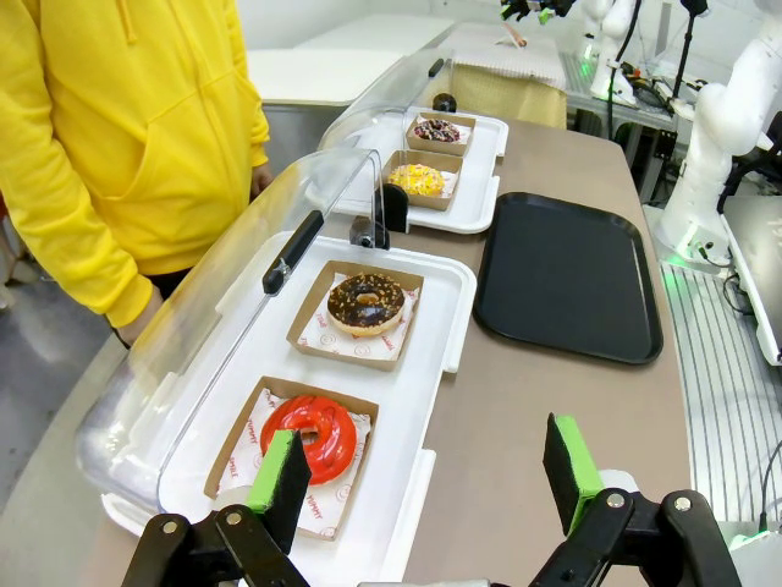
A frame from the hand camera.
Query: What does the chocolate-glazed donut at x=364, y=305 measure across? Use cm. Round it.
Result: 9cm
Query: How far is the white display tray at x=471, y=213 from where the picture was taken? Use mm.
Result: 704mm
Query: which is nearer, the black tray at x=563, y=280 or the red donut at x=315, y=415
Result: the red donut
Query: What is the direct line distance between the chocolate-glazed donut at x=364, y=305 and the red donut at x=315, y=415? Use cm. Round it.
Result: 17cm
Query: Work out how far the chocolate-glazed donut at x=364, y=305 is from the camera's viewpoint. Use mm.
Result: 530mm
